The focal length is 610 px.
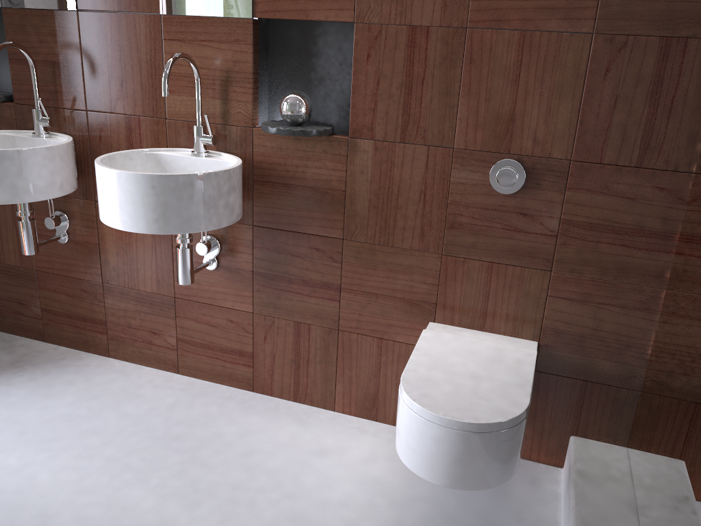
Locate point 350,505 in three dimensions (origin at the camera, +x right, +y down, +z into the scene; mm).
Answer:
(1, 679, 1703)

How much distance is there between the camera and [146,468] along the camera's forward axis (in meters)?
1.80

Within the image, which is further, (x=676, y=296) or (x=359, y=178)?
(x=359, y=178)

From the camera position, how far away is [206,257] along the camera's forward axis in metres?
2.09

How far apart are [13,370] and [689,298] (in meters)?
2.25

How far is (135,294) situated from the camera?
2.26 metres

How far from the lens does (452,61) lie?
1.65m

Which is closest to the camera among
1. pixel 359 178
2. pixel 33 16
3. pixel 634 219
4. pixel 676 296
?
pixel 676 296

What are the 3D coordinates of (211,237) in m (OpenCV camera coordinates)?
(-0.47, -0.09, 2.06)

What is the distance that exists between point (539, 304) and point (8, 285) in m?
2.05

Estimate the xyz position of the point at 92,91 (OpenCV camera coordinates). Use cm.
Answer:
(-87, -58, 205)

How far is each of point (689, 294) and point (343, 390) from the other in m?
1.12

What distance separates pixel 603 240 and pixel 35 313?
7.02 feet

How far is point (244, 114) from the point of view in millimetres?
1894

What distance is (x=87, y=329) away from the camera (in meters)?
2.39

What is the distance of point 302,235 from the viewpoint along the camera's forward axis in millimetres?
1957

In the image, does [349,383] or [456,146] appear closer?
[456,146]

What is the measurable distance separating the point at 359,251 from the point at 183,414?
83 cm

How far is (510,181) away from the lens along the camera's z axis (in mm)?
1658

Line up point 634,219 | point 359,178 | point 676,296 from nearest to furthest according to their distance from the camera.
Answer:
point 676,296
point 634,219
point 359,178

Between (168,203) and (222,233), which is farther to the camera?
(222,233)

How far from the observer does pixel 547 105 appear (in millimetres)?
1600

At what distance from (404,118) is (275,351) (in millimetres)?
923
